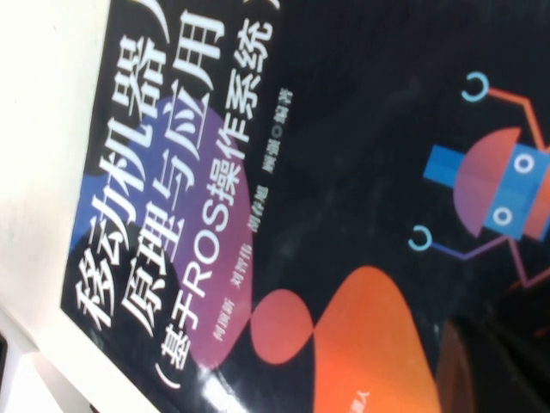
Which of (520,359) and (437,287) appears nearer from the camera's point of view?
(520,359)

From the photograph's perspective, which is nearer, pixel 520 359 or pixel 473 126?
pixel 520 359

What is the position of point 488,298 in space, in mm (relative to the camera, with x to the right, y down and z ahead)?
(49, 18, 120)

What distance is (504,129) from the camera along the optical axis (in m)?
0.115

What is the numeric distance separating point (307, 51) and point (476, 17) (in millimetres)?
47

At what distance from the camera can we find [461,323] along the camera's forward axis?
113 millimetres

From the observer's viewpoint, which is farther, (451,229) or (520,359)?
(451,229)

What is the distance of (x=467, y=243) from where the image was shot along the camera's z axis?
12.1 cm

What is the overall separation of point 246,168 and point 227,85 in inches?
1.11

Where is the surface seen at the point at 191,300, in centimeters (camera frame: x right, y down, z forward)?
(-3.0, 3.0, 18.9)

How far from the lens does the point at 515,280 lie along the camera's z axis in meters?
0.116

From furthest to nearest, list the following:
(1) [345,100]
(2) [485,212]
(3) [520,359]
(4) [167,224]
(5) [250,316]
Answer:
(4) [167,224]
(5) [250,316]
(1) [345,100]
(2) [485,212]
(3) [520,359]

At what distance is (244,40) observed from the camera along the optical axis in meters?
0.163

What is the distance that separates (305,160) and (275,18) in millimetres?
43

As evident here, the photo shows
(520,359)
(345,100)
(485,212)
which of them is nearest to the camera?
(520,359)

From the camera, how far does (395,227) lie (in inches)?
5.23

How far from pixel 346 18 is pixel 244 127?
0.046m

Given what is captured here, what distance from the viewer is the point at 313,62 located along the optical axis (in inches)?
5.76

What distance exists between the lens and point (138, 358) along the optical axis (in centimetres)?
21.5

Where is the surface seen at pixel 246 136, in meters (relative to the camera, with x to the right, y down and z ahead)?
(-0.009, -0.026, 0.165)

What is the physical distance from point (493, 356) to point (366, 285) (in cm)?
4.7

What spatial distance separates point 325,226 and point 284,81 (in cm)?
4.5

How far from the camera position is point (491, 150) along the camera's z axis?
0.117 meters
